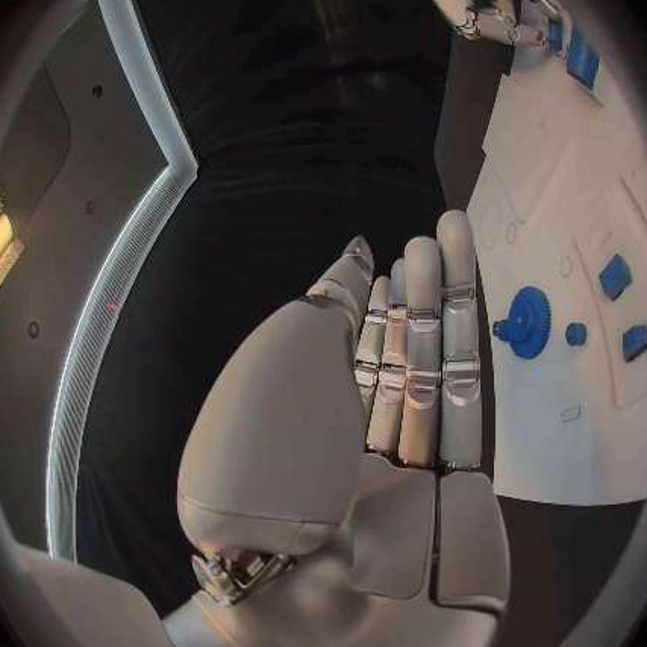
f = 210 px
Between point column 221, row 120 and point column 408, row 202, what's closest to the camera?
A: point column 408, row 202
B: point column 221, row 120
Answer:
A
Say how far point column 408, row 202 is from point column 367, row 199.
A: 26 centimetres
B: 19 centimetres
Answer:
B
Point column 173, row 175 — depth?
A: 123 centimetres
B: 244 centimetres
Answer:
A
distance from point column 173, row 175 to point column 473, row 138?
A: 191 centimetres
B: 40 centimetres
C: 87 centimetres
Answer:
A
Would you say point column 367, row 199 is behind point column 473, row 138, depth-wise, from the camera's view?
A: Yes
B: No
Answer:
A
